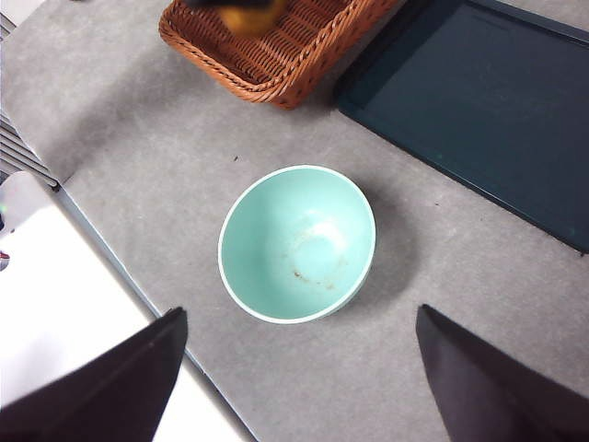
The depth of the bowl at pixel [297, 239] is 0.36 m.
